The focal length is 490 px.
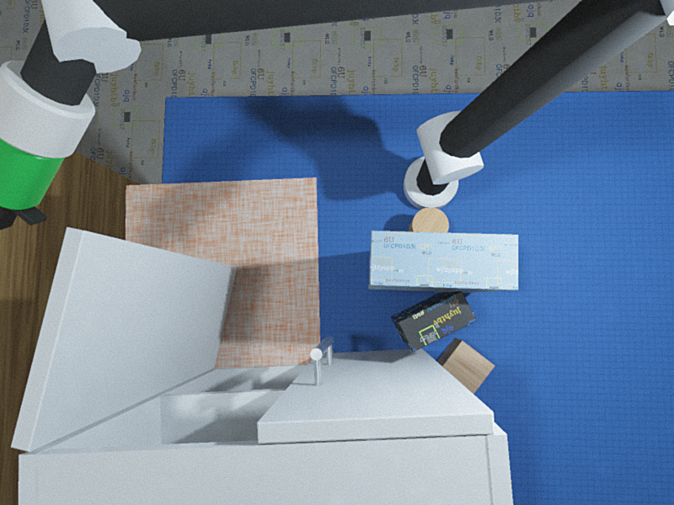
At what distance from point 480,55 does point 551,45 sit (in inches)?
53.28

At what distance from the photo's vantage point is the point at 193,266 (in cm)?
57.8

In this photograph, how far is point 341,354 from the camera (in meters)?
0.713

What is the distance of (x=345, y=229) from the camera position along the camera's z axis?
0.765 m

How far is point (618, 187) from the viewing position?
2.446ft

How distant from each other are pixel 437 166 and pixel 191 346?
1.246ft

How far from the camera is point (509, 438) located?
0.721m

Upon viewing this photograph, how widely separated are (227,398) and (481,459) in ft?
1.002

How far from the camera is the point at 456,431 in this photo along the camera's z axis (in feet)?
1.058

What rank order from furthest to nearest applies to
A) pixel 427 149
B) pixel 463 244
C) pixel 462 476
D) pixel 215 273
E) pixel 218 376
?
pixel 218 376 → pixel 215 273 → pixel 427 149 → pixel 463 244 → pixel 462 476

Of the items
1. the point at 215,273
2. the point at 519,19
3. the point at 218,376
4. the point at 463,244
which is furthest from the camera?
the point at 519,19

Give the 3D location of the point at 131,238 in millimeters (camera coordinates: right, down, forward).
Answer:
(-330, -22, 782)

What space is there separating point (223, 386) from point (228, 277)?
0.166 m

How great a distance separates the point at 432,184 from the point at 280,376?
1.178 feet

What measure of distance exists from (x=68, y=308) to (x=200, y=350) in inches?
13.10

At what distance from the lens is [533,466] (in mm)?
715

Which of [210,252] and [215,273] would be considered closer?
[215,273]

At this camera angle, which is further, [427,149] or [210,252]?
[210,252]

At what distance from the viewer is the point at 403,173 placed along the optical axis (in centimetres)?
76.7

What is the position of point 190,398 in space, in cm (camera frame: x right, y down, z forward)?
(-16.1, 16.1, 53.7)

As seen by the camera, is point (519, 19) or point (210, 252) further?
point (519, 19)

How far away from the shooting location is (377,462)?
12.74 inches

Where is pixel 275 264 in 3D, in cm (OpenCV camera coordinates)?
(-9.7, 1.9, 76.5)
